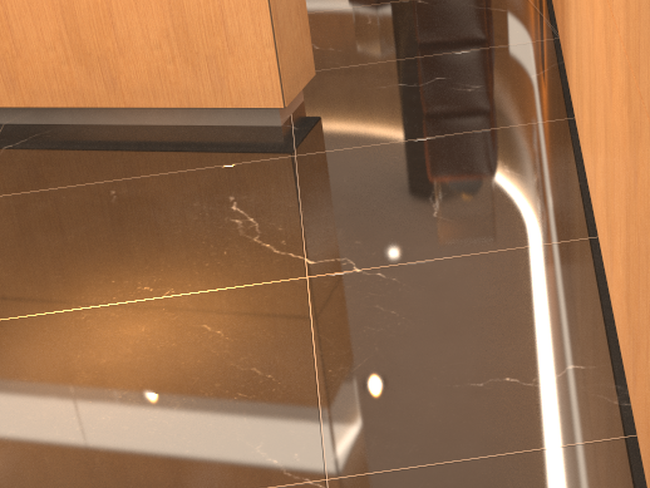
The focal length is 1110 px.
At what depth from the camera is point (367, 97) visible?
16.2ft

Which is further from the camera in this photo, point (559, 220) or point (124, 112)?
point (124, 112)

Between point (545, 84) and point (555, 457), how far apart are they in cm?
251

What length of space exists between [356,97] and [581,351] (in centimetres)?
223

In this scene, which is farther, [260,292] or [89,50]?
[89,50]

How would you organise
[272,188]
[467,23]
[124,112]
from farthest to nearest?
[467,23], [124,112], [272,188]

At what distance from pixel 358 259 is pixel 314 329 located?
0.42 m

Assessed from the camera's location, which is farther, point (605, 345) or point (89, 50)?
point (89, 50)

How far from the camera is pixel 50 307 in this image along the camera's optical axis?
11.8ft

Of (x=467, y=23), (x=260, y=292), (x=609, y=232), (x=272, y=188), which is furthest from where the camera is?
(x=467, y=23)

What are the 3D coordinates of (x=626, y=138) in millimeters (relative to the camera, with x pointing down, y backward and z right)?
(-230, -2409, 658)

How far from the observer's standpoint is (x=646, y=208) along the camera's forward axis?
2116 mm

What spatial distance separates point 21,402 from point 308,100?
7.47ft

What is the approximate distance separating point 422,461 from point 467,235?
1.16 meters

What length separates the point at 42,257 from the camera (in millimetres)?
3924

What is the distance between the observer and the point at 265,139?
15.2 feet

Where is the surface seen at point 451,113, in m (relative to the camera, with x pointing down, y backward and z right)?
(-0.55, -4.65, 0.53)

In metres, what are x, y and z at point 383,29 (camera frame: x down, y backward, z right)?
(-1.12, -5.79, 0.31)

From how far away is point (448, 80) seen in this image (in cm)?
500

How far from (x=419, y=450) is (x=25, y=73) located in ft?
9.85

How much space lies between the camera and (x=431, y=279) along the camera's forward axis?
136 inches

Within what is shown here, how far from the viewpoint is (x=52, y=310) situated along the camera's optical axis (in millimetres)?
3580

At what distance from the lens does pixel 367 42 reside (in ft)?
18.5
